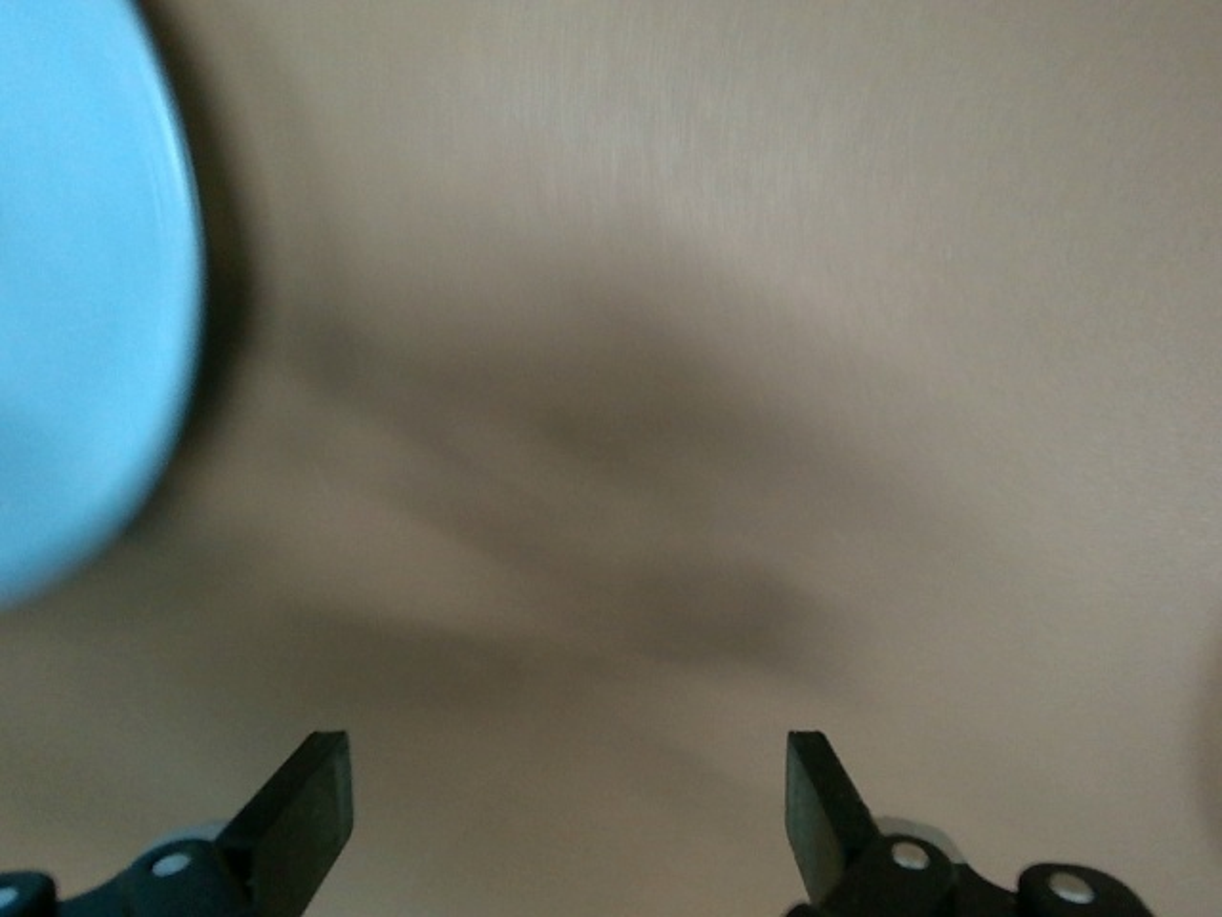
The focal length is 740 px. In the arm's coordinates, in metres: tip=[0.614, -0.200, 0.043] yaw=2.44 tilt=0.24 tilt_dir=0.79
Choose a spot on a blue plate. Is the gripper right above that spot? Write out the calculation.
Blue plate: at (100, 205)
Spot straight below the gripper: (583, 625)
Offset right in the image ~ -0.110 m
Offset up in the image ~ 0.116 m
Image right, in the arm's axes = (cos(yaw), sin(yaw)) = (cos(2.44), sin(2.44)) = (-0.764, 0.645)
Image up, in the arm's axes = (-sin(yaw), cos(yaw)) = (-0.645, -0.764)
Move = offset right * image right + offset up * image up = -0.110 * (-0.764, 0.645) + 0.116 * (-0.645, -0.764) = (0.009, -0.160) m
Goal = tip + move = (0.614, -0.200) + (0.009, -0.160) = (0.623, -0.360) m
Distance to move = sqrt(0.009**2 + (-0.160)**2) = 0.160 m
Lined up (within 0.02 m)? 0.160 >= 0.02, so no
